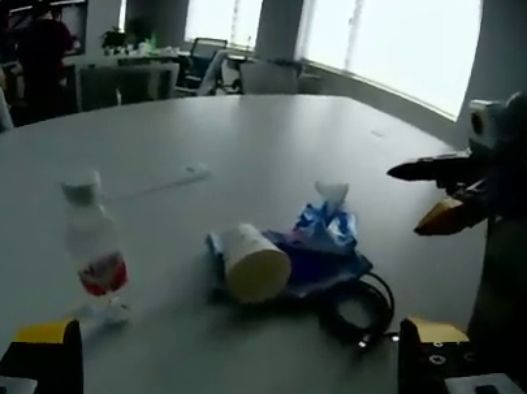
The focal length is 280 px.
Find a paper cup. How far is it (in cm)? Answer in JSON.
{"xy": [256, 267], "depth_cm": 27.5}
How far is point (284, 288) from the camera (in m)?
0.306
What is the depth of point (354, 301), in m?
0.306
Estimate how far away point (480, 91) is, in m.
1.512
